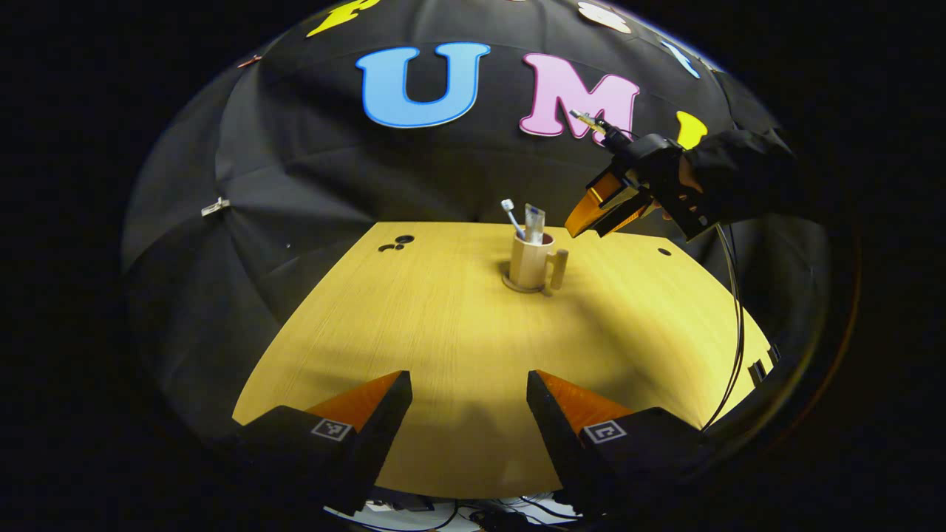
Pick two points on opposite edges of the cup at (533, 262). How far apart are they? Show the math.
Actual size ~ 9.6 cm
Edge pixels: (511, 258), (564, 268)
Apparent size = sqrt((564 - 511)**2 + (268 - 258)**2) = 54 px
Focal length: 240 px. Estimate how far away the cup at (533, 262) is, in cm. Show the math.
Distance = focal length * actual size / apparent size = 240 * 9.6 / 54 = 42.7 cm
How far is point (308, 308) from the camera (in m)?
0.357
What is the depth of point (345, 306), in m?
0.372
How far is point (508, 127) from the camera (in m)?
0.497
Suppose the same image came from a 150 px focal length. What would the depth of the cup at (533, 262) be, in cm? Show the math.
Distance = focal length * actual size / apparent size = 150 * 9.6 / 54 = 26.7 cm
